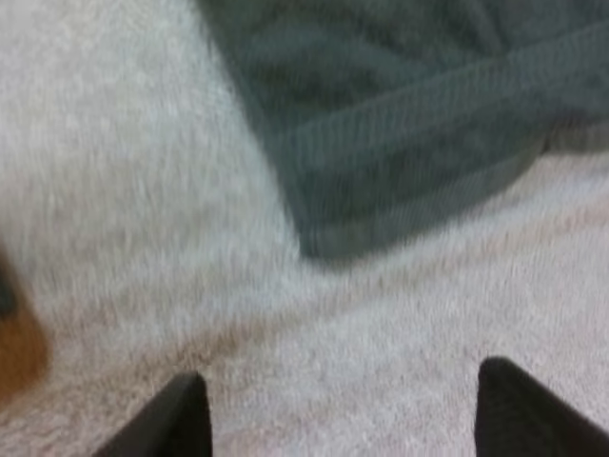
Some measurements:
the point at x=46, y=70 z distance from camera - 26 centimetres
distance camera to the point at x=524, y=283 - 29 centimetres
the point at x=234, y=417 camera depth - 26 centimetres
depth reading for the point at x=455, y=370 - 28 centimetres
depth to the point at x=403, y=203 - 28 centimetres
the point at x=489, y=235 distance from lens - 29 centimetres
